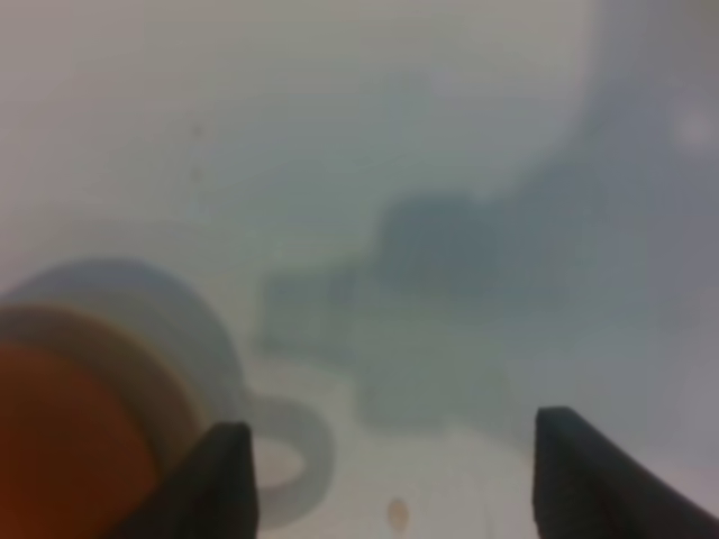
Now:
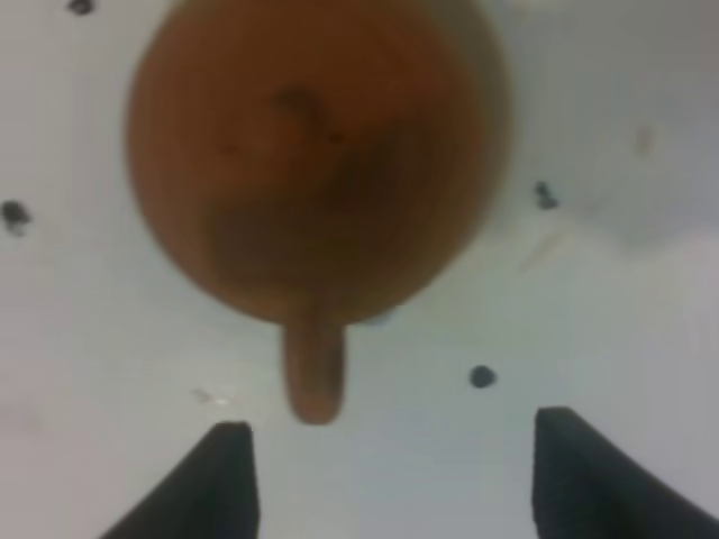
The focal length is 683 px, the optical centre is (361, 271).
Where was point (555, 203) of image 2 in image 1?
out of view
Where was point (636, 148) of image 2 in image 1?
[394, 520]
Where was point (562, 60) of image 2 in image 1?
[296, 436]
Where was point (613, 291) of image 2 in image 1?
out of view
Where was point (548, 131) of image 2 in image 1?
[297, 515]
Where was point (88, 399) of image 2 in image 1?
out of view
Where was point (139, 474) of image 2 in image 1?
out of view
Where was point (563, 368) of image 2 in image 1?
out of view
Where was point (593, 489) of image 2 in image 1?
on the gripper
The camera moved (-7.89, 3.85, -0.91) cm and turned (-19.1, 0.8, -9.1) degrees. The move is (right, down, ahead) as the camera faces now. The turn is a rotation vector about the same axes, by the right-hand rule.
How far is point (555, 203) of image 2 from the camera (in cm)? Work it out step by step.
In image 1: out of view, so can't triangulate
Estimated depth ≈ 20.5 cm
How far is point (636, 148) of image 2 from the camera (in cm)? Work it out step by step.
In image 1: (394, 520)
Lens distortion: small
Corrected for the turn = (394, 520) rotated by (19.1, -0.8, 9.1) degrees = (363, 284)
Parallax in x = 363 − 636 = -273 px
Pixels from centre = 363 − 361 = 2 px
Depth = (focal length × move right − pixels from centre × move ahead) / parallax = (683 × (-7.89) − 2 × (-0.91)) / (-273) = (-5388.87 − (-1.82)) / (-273) = -5387.05 / (-273) = 19.7 cm
